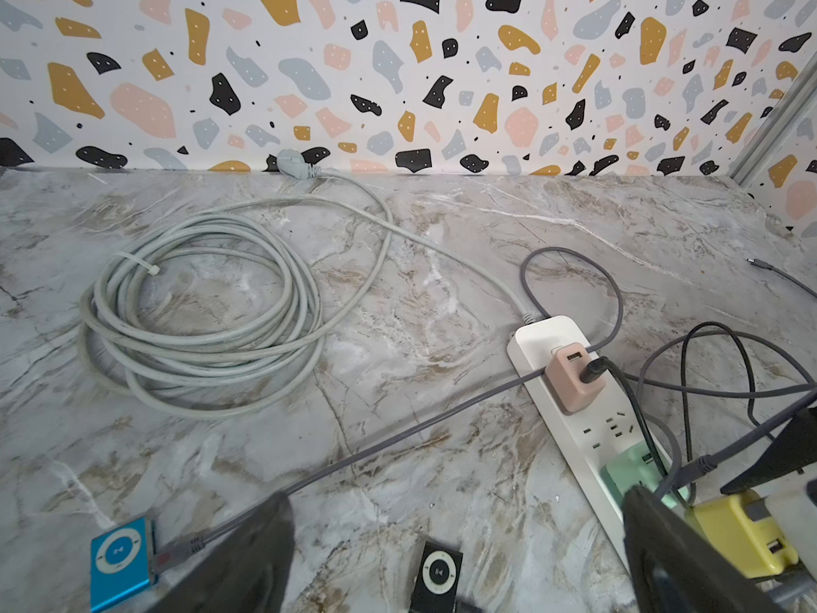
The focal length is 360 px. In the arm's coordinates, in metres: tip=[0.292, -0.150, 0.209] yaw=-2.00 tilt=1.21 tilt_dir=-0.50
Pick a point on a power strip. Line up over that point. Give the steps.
Power strip: pixel (594, 434)
Going straight down, the gripper lands at: (404, 598)
Offset right in the picture ≈ 0.148 m
Offset up in the picture ≈ 0.101 m
Picture right, in the arm's axes = (cos(yaw), sin(yaw)) = (cos(-2.00), sin(-2.00)) = (-0.416, -0.909)
Picture up, in the arm's axes = (-sin(yaw), cos(yaw)) = (0.909, -0.416)
Move = offset right × picture right + offset up × picture up = 0.148 × (-0.416, -0.909) + 0.101 × (0.909, -0.416) = (0.030, -0.177) m
New position = tip + move = (0.292, -0.150) + (0.030, -0.177) = (0.322, -0.327) m
Length of the move = √(0.030² + (-0.177)²) = 0.180 m
Lined up to begin with (within 0.02 m)? 0.180 ≥ 0.02, so no
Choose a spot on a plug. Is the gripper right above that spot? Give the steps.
Plug: pixel (576, 391)
Going straight down, the gripper lands at: (404, 598)
Offset right in the picture ≈ 0.119 m
Offset up in the picture ≈ 0.116 m
Picture right, in the arm's axes = (cos(yaw), sin(yaw)) = (cos(-2.00), sin(-2.00)) = (-0.416, -0.909)
Picture up, in the arm's axes = (-sin(yaw), cos(yaw)) = (0.909, -0.416)
Move = offset right × picture right + offset up × picture up = 0.119 × (-0.416, -0.909) + 0.116 × (0.909, -0.416) = (0.056, -0.156) m
New position = tip + move = (0.292, -0.150) + (0.056, -0.156) = (0.348, -0.306) m
Length of the move = √(0.056² + (-0.156)²) = 0.166 m
Lined up (within 0.02 m)? 0.166 ≥ 0.02, so no
